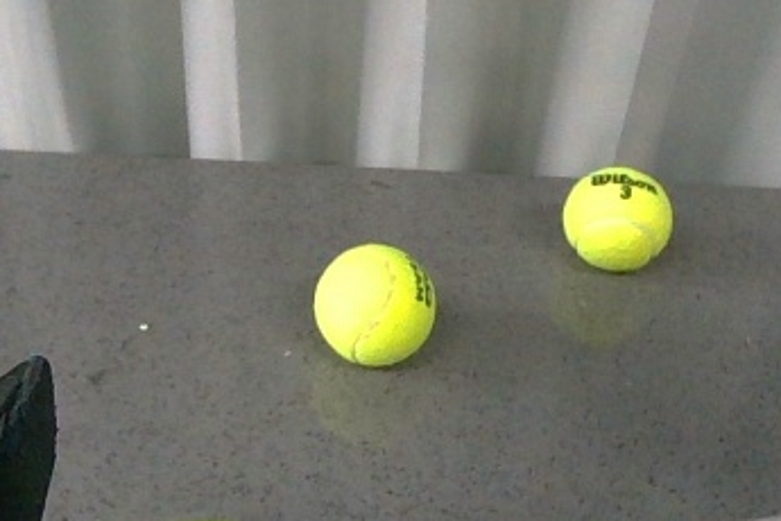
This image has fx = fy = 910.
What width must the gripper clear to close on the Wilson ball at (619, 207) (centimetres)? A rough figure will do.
7 centimetres, roughly.
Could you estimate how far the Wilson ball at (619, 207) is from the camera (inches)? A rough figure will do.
23 inches from the camera.
